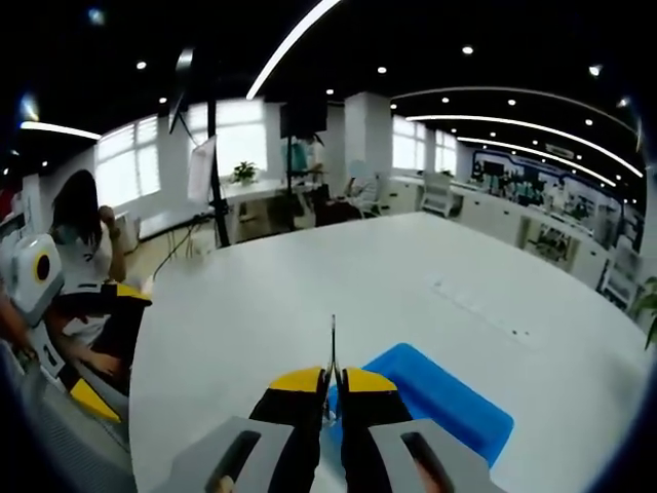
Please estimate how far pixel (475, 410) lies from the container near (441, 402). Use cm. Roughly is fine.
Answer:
4 centimeters.
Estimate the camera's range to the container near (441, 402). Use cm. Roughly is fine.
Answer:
18 centimeters.
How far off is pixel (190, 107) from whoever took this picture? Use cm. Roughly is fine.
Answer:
263 centimeters.
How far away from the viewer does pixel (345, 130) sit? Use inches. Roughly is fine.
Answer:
147 inches.
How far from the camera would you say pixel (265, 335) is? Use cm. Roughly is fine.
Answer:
31 centimeters.
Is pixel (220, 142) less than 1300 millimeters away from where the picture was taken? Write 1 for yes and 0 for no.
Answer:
0
